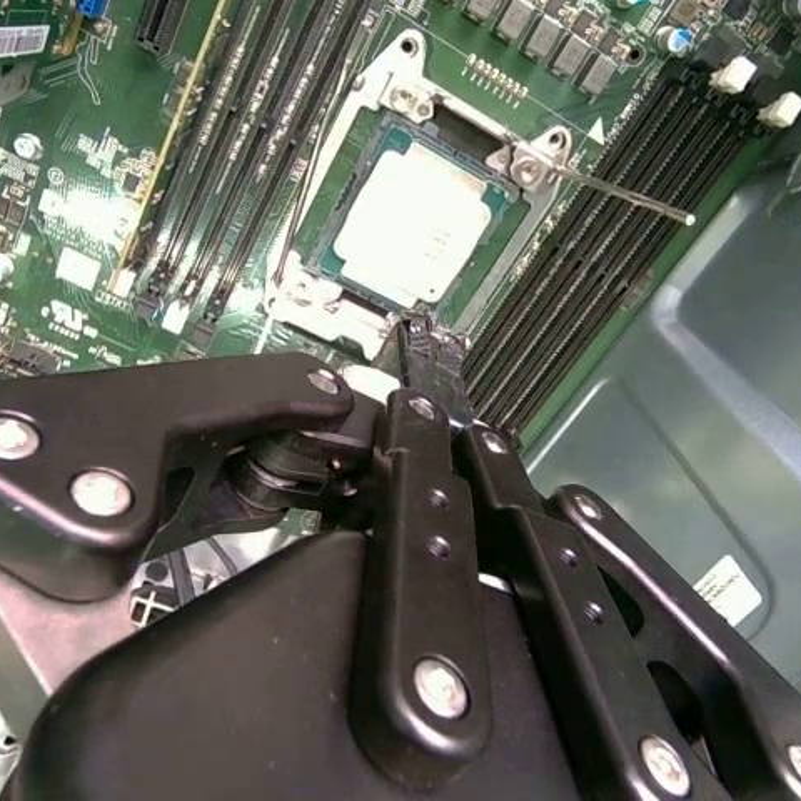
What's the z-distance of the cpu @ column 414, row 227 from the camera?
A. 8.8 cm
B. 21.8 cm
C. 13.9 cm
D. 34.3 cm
B

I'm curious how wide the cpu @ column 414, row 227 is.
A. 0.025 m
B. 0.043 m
B

